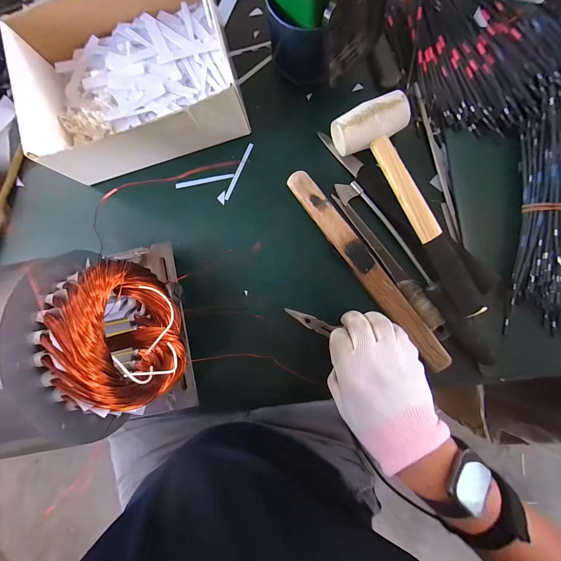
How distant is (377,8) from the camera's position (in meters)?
0.280

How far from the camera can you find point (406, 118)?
29.9 centimetres

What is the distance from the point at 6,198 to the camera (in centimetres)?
38.3

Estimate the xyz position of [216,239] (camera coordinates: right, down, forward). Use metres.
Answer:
(-0.085, -0.055, 0.354)

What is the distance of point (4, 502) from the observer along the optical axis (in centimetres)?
120.6

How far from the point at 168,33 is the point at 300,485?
63.5 cm

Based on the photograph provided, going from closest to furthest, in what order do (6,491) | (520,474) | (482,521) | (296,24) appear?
1. (482,521)
2. (296,24)
3. (520,474)
4. (6,491)

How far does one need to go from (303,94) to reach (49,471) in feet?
5.877

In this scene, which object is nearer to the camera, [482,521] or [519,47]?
[482,521]

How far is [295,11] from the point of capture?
268 millimetres

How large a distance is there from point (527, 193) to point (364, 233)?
17.8 cm

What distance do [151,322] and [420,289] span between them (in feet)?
0.983

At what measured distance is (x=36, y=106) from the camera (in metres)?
0.318

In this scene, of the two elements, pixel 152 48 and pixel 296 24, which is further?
pixel 152 48

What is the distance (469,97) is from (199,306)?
0.410m

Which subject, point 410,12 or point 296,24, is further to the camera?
point 410,12

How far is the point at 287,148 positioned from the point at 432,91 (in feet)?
0.599

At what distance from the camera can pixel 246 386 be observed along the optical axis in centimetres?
48.0

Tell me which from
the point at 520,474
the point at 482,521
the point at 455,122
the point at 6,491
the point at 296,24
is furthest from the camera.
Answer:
the point at 6,491

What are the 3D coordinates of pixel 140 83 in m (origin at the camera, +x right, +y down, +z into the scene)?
(-0.172, -0.242, 0.326)

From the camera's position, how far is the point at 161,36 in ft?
1.074

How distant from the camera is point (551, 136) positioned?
282 millimetres

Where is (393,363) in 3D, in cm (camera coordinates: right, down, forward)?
(10.4, 7.6, 24.6)
